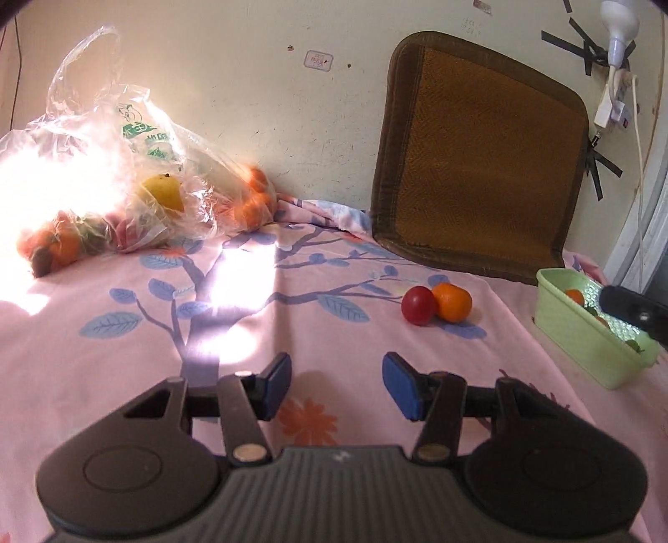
please estimate depth for the red tomato at <418, 305>
I need it in cm. It may not be in the frame, in which case answer "NOT_FOUND".
23.4 cm.
Depth to the brown woven cushion at <476, 159>, please. I need it in cm. It may not be in the frame, in which case answer "NOT_FOUND".
38.8 cm.
Quick one: depth of the light green tray at <584, 334>? I need it in cm. It may not be in the frame, in which case answer "NOT_FOUND".
23.1 cm.
I want to know how far the spot at pixel <417, 318> is from the camera. I need it in cm.
23.6 cm.
Give me the depth of the spot at pixel <223, 279>. I need it in cm.
23.2 cm.
Check the photo: how much farther is the small orange at <451, 302> than the spot at pixel <489, 404>? I need it in cm. It may not be in the frame, in which case answer "NOT_FOUND".
15.3 cm.
